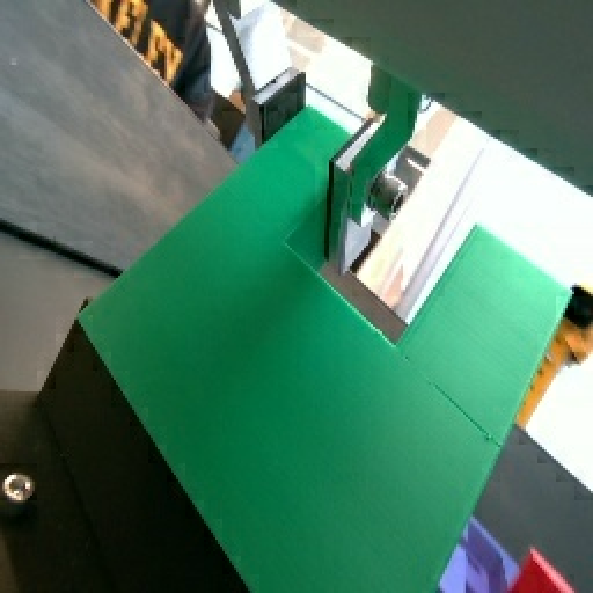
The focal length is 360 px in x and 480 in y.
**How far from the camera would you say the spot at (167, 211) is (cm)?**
41.7 centimeters.

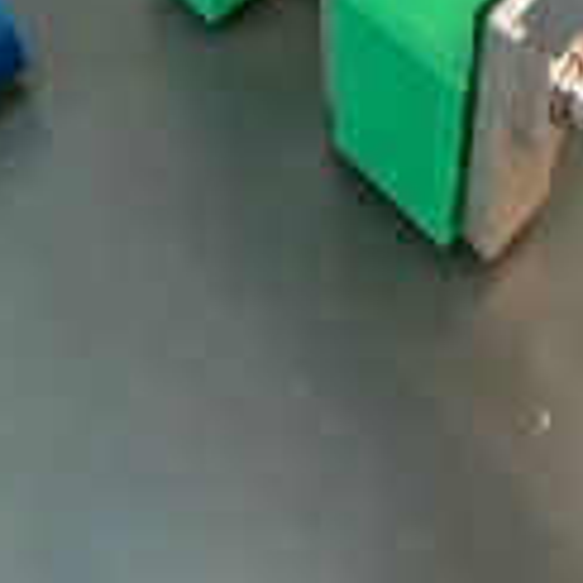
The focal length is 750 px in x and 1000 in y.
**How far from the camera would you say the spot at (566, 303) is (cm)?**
13.5 centimeters.

